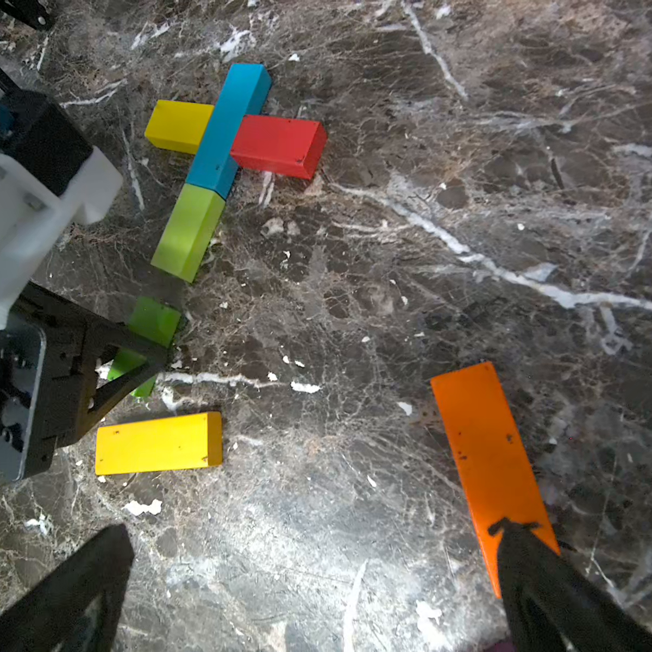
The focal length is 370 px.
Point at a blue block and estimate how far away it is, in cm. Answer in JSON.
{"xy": [245, 91], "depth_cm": 25.7}
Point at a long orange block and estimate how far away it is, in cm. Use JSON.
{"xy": [495, 469], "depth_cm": 16.0}
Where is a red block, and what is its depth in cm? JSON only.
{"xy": [277, 145], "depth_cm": 23.7}
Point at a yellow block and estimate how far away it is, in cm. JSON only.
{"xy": [176, 442], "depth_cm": 22.2}
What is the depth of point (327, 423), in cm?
20.6
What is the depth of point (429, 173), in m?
0.21
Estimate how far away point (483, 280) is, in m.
0.19
